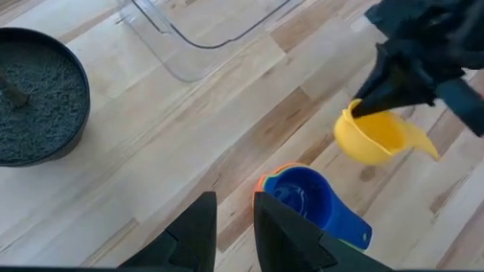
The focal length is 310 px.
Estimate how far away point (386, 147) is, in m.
0.36
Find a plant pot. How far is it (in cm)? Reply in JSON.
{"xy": [2, 135], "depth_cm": 26.2}
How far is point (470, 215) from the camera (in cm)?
45.0
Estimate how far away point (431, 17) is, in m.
0.26
